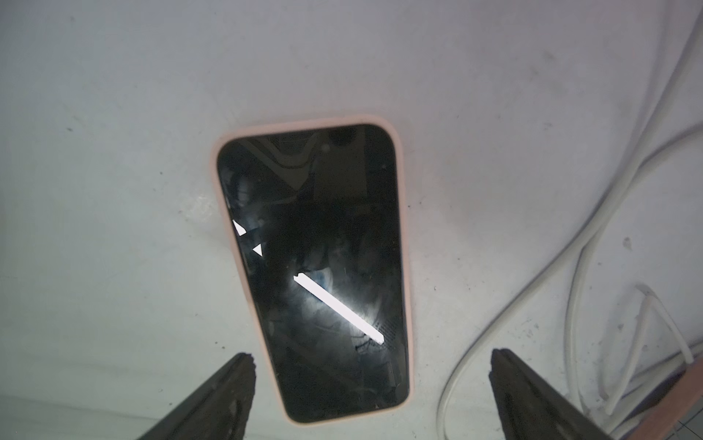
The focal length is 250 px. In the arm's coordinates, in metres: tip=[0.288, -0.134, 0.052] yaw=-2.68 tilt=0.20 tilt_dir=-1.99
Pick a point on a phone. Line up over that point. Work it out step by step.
Phone: at (315, 266)
Where the gripper would land: (350, 302)
Offset right in the image ≈ -0.015 m
Offset up in the image ≈ 0.021 m
Image right, in the arm's axes = (cos(yaw), sin(yaw)) = (cos(-2.68), sin(-2.68)) = (-0.895, -0.445)
Image up, in the arm's axes = (-sin(yaw), cos(yaw)) = (0.445, -0.895)
Move = offset right × image right + offset up × image up = -0.015 × (-0.895, -0.445) + 0.021 × (0.445, -0.895) = (0.023, -0.012) m
Target = tip + move = (0.288, -0.134) + (0.023, -0.012) = (0.311, -0.146) m
Distance to move = √(0.023² + (-0.012)²) = 0.026 m
Lined up already (within 0.02 m)? 0.026 ≥ 0.02, so no
